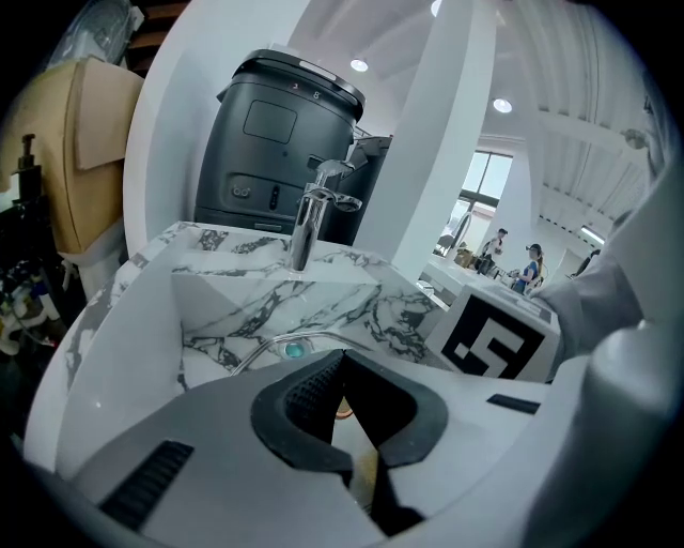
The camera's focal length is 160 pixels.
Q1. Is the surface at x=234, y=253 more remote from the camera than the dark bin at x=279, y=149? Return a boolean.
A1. False

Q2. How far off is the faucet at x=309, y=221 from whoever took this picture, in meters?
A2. That's 0.250 m.

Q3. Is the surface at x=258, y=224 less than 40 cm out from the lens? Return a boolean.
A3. False

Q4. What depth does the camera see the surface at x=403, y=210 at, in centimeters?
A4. About 49.1 cm.

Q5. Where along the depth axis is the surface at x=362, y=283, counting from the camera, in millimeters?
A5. It's roughly 335 mm from the lens.

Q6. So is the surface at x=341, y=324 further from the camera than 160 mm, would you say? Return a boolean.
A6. True

